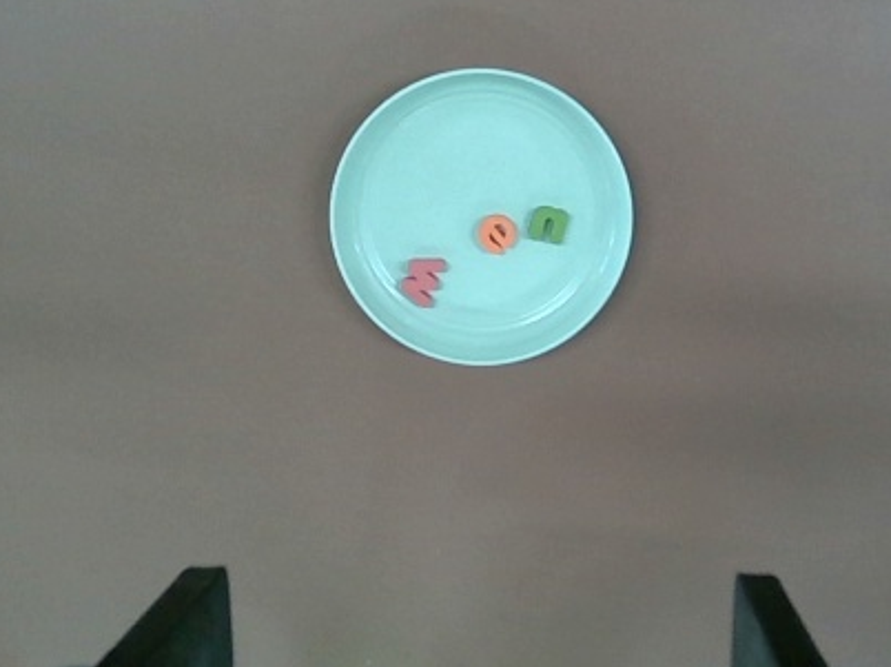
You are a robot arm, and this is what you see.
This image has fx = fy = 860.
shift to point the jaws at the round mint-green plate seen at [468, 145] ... left: 3.7cm; up: 10.2cm
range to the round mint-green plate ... 56.9cm
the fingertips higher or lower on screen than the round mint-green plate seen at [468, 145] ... lower
